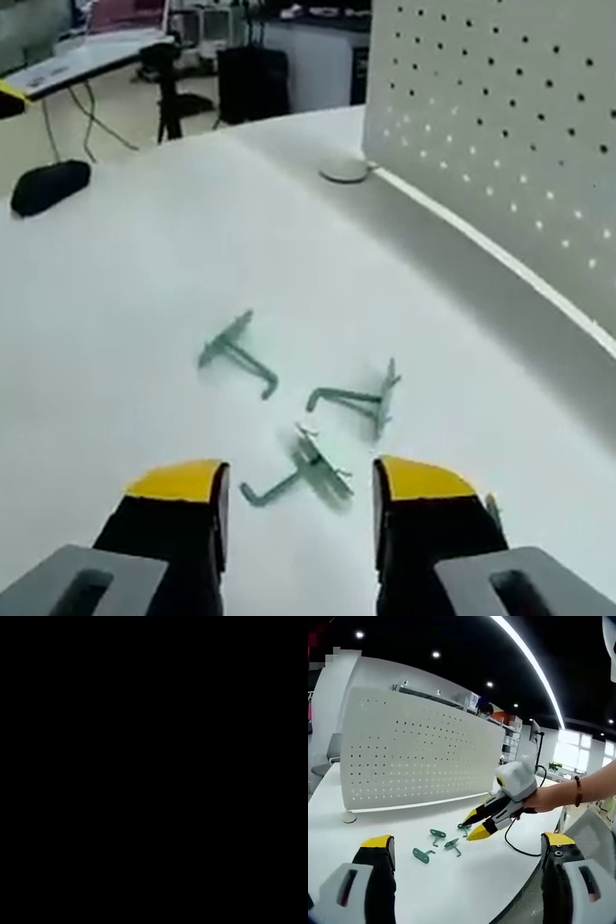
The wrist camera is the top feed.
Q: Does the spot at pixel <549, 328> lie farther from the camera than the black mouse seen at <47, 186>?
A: No
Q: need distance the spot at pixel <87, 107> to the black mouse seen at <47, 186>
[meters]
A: 3.688 m
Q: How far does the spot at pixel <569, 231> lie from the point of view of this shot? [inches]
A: 9.3 in
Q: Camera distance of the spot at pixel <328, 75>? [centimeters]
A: 199.9 cm
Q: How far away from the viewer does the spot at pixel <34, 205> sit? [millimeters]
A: 330 mm
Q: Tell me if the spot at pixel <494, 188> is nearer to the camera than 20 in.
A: Yes
